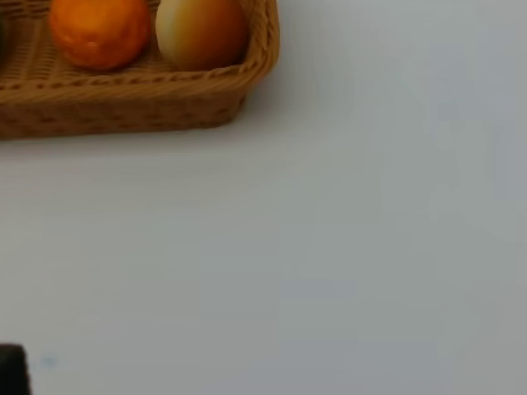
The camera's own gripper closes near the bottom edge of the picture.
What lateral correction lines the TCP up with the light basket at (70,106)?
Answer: 14.2 centimetres left
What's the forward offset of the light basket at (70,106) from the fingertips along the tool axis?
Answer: 38.6 centimetres
